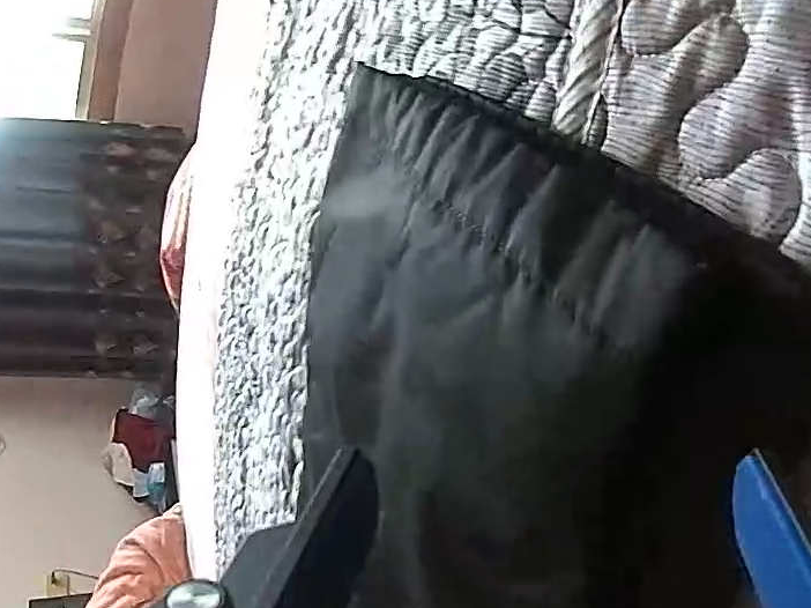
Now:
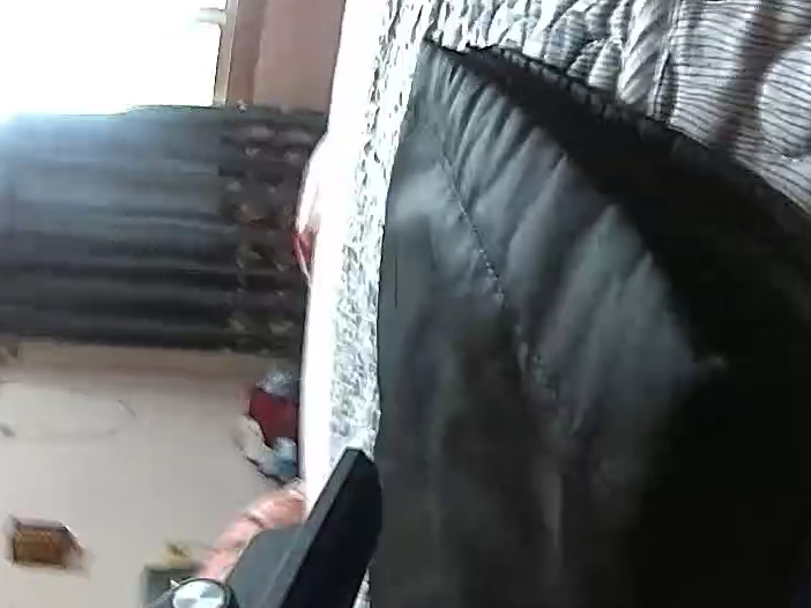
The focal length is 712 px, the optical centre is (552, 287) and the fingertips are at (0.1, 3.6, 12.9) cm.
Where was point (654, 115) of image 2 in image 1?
[588, 143]
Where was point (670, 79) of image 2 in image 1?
[602, 115]
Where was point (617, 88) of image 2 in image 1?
[553, 121]
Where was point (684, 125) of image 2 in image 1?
[615, 153]
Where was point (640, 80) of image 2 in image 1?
[575, 115]
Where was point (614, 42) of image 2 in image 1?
[549, 82]
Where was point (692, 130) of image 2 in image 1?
[623, 156]
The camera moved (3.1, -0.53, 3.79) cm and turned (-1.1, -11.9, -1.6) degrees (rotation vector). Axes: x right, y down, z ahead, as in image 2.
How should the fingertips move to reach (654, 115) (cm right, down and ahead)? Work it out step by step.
Match in image 1: (588, 143)
Lens distortion: small
Without the rotation = (588, 143) rotated by (1.1, 11.9, 1.6) degrees = (745, 127)
Disparity in x = 745 − 654 = 91 px
Pixels from centre = 745 − 552 = 193 px
Depth = (focal length × move right − pixels from centre × move ahead) / disparity = (712 × 3.1 − 193 × 3.79) / 91 = (2207.2 − 731.47) / 91 = 1475.73 / 91 = 16.2 cm
Right of the camera ≈ 2.4 cm
Down from the camera ≈ -4.1 cm
From the fingertips = (right, down, depth) − fingertips = (2.4, -4.1, 16.2) − (0.1, 3.6, 12.9) = (2.3, -7.7, 3.3) cm
Between the fingers? no
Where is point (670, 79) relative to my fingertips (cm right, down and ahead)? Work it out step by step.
Match in image 1: (602, 115)
Lens distortion: small
Without the rotation = (602, 115) rotated by (1.1, 11.9, 1.6) degrees = (761, 97)
Disparity in x = 761 − 670 = 91 px
Pixels from centre = 761 − 552 = 209 px
Depth = (focal length × move right − pixels from centre × move ahead) / disparity = (712 × 3.1 − 209 × 3.79) / 91 = (2207.2 − 792.11) / 91 = 1415.09 / 91 = 15.6 cm
Right of the camera ≈ 2.7 cm
Down from the camera ≈ -4.8 cm
From the fingertips = (right, down, depth) − fingertips = (2.7, -4.8, 15.6) − (0.1, 3.6, 12.9) = (2.6, -8.4, 2.7) cm
Between the fingers? no
